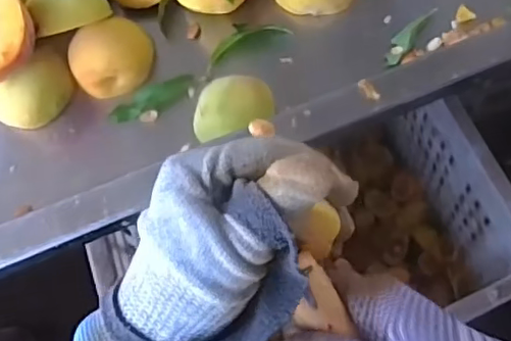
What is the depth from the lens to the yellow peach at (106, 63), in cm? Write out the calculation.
Opposite edges: (67, 57), (156, 57)
Actual span across the line of sight ≈ 6.8 cm
Span in the image = 156 - 67 = 89 px
Focal length ≈ 590 px
Distance from the camera = focal length * actual span / span in the image = 590 * 6.8 / 89 = 45.1 cm
